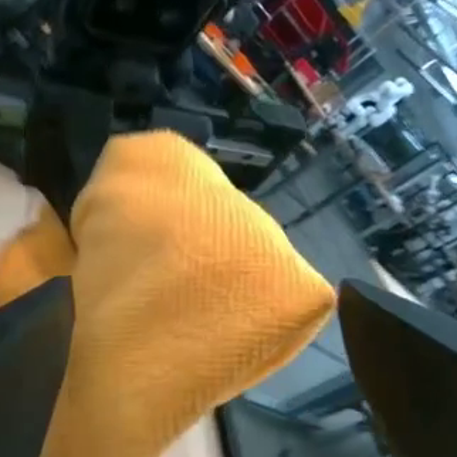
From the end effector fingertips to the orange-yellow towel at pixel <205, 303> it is 0.003 meters.
